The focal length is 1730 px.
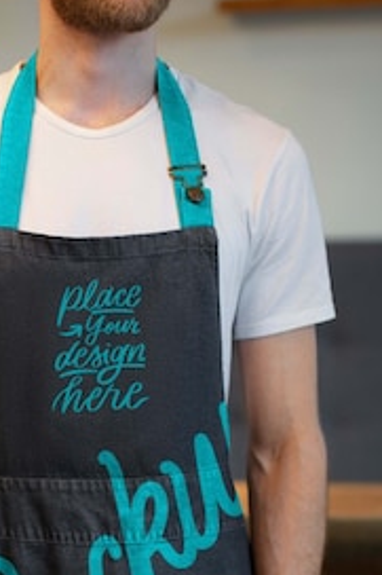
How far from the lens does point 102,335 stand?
166cm

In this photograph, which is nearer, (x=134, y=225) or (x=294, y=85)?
(x=134, y=225)

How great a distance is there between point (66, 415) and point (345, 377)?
9.53 feet

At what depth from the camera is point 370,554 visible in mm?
2426

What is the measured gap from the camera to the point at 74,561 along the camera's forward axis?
1.63 meters

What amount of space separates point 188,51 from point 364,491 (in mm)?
1587

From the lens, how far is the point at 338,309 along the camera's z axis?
4.50 metres

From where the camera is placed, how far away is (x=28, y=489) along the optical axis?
5.42 feet

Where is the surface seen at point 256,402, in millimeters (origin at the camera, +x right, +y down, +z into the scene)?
(66, 116, 1748)

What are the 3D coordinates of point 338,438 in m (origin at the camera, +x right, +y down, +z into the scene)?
(0.38, 0.39, 4.50)

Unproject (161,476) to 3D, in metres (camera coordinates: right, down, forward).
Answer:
(-0.03, 0.18, 1.66)

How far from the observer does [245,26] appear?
15.6ft

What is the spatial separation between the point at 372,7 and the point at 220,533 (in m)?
3.16

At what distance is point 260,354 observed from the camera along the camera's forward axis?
174cm

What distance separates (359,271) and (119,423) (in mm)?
2912

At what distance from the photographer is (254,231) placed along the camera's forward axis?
5.65 ft

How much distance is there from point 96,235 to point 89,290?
0.18 feet

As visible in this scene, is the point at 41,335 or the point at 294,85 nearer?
the point at 41,335

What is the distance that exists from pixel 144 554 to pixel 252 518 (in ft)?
0.58

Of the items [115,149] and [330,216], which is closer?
[115,149]

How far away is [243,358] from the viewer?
1.77 metres
